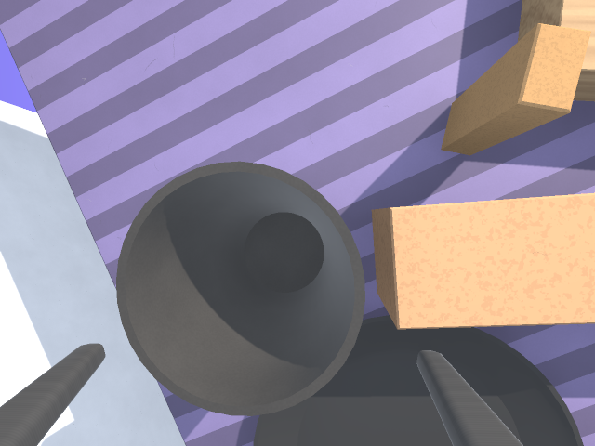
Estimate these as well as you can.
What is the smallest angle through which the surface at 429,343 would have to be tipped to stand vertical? 65°
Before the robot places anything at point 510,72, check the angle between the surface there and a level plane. 90°
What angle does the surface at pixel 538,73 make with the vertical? 90°
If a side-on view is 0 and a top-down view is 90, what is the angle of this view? 83°
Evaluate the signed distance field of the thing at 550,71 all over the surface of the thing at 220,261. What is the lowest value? 7 cm
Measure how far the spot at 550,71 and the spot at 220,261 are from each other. 15 cm
